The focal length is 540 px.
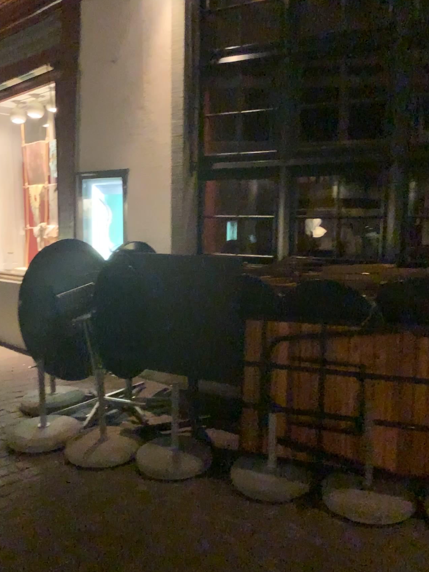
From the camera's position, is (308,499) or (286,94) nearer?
(308,499)

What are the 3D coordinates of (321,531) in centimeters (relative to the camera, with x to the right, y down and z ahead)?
(49, 112, 246)

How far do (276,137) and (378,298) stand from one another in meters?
1.77

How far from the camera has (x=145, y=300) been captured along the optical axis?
140 inches

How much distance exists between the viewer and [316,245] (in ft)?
13.4

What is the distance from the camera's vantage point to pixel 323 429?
290 centimetres

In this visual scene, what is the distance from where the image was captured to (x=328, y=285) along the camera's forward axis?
10.1 ft

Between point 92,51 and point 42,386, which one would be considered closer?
point 42,386

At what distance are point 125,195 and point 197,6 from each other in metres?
1.61

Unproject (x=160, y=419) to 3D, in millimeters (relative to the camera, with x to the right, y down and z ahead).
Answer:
(-365, 895, 3621)

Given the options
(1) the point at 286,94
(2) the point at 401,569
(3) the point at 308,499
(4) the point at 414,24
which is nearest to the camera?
(2) the point at 401,569

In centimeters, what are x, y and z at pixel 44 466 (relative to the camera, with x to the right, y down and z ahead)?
(-98, 104, 309)

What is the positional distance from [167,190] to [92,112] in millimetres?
1195

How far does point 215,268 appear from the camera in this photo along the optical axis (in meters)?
3.25

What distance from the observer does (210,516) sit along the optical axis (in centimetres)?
259

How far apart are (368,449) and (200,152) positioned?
2669mm

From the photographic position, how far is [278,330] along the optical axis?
2997 mm

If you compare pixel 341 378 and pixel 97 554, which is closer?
pixel 97 554

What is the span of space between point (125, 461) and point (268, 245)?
1.99m

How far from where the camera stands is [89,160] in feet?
16.0

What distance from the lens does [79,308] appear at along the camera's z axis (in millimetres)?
3777

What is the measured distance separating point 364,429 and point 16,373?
9.72ft

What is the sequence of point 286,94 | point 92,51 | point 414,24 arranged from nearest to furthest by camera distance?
point 414,24, point 286,94, point 92,51
